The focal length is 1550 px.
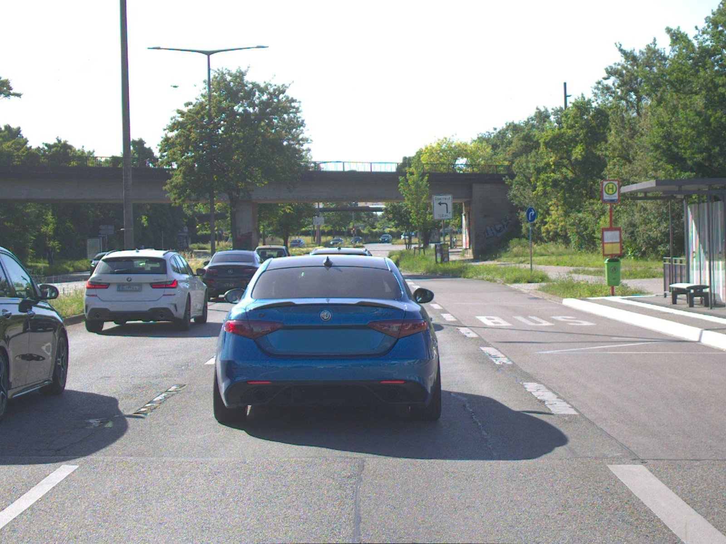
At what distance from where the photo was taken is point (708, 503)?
935cm

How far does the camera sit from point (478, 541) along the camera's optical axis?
814 centimetres

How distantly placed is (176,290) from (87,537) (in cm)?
1831

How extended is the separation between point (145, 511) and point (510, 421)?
5.18 metres

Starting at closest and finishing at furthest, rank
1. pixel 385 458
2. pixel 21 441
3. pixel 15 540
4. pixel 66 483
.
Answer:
pixel 15 540 < pixel 66 483 < pixel 385 458 < pixel 21 441

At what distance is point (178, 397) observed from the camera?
15.5 metres

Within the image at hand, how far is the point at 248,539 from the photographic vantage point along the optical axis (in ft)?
27.0

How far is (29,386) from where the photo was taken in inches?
598

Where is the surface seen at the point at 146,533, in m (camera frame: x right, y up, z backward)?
(-1.16, -1.39, -8.36)

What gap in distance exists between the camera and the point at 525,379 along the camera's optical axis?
1752 centimetres

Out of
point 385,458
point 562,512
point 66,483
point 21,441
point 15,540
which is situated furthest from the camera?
point 21,441

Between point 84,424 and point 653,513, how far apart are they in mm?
5839

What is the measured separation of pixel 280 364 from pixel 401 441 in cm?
114

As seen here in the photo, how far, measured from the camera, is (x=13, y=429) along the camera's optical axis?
12.8 metres

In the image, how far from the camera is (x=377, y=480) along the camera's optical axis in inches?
398

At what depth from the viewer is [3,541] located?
26.6 feet

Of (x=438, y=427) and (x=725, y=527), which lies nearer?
(x=725, y=527)

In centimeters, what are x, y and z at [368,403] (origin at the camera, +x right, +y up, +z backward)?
(4, -98, -1172)

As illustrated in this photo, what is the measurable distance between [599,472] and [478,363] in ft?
31.2

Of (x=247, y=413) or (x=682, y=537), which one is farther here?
(x=247, y=413)

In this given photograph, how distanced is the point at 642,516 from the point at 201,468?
3.28m

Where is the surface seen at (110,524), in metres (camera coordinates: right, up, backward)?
(-1.39, -1.39, -8.61)

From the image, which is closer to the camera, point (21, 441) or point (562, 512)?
point (562, 512)
